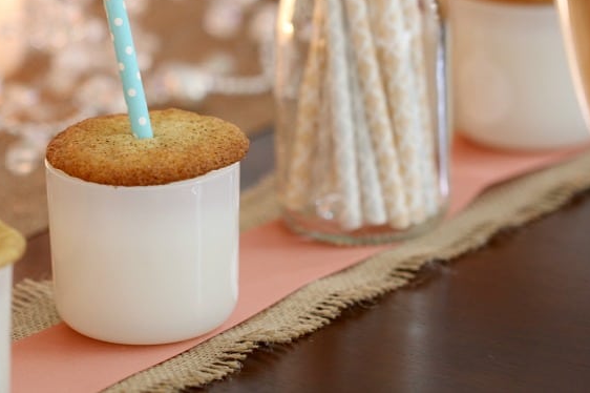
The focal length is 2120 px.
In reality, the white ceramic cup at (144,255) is 6.4 cm wide.
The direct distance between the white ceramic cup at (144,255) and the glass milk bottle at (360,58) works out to 14.1 cm.
